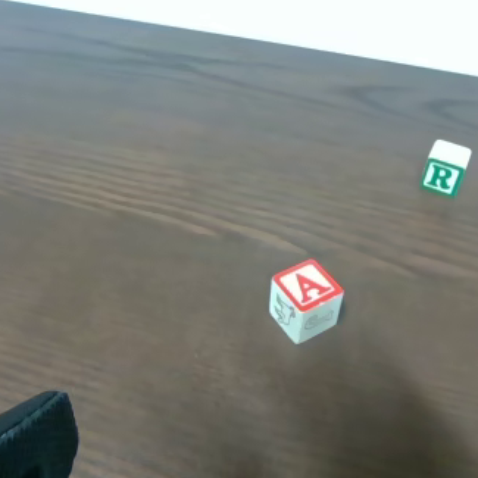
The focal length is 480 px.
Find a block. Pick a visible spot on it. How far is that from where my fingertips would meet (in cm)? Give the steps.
Where the fingertips would meet: at (286, 418), depth ≈ 9.5 cm
Block: at (308, 293), depth ≈ 26.1 cm
Forward = object depth - fingertip depth = 26.1 - 9.5 = 16.6 cm
Right of the fingertips ≈ 1.0 cm
Down from the fingertips ≈ -1.0 cm
Straight-line distance = sqrt(forward^2 + right^2 + down^2) = sqrt(16.6^2 + 1.0^2 + (-1.0)^2) = 16.7 cm
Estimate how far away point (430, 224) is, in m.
0.360
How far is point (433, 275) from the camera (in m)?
0.321
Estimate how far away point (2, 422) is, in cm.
7.7
